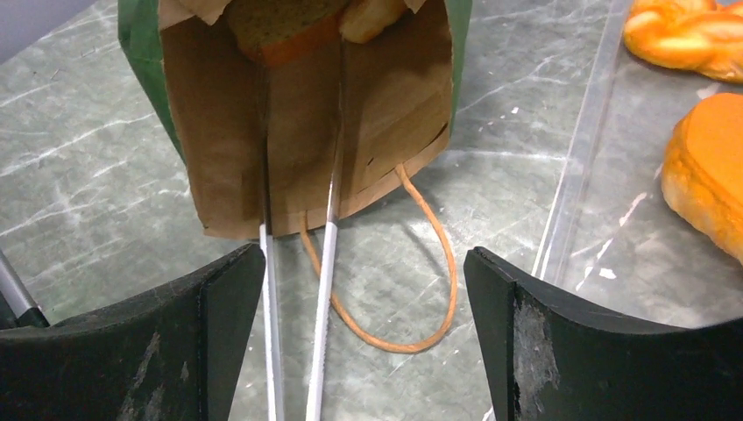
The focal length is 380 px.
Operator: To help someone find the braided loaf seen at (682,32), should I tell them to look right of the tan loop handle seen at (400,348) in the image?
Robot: yes
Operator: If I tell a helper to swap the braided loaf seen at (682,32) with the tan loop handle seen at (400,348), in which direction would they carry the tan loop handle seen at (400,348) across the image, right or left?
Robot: right
